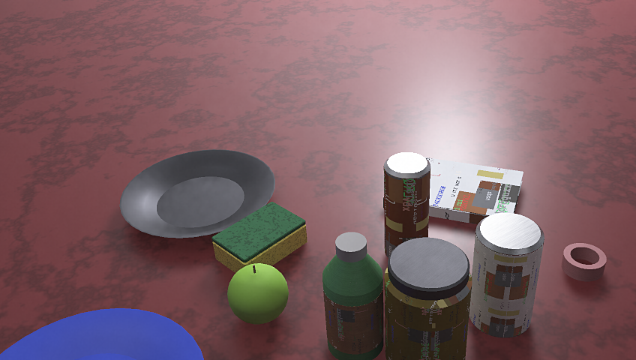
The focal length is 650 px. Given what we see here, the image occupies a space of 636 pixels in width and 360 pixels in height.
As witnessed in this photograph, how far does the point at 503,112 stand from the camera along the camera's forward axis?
110.0 cm

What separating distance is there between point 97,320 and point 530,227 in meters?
0.478

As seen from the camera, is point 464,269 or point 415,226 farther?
point 415,226

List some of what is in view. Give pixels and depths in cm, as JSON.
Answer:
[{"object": "jar", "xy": [427, 301], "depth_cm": 58.3}, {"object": "sponge", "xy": [260, 238], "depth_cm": 79.9}, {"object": "bottle", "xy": [353, 301], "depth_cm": 62.3}, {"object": "book", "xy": [471, 190], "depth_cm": 88.6}]

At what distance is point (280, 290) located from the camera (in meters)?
0.704

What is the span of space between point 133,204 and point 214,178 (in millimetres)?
128

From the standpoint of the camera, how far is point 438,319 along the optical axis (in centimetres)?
58.8

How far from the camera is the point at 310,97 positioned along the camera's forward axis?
119.2 cm

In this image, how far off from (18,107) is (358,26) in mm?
735

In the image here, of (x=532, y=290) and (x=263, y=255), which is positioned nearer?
(x=532, y=290)

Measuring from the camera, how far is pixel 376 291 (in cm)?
63.0

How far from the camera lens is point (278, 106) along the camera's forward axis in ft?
3.839

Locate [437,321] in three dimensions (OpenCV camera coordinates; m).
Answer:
(0.109, 0.128, 0.590)

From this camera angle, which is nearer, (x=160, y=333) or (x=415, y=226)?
(x=160, y=333)

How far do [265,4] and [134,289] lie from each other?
3.415 feet

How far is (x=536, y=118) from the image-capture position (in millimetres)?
1074

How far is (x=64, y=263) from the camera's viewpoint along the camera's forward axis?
840 millimetres

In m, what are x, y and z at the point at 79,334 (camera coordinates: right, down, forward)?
(-0.262, 0.171, 0.716)
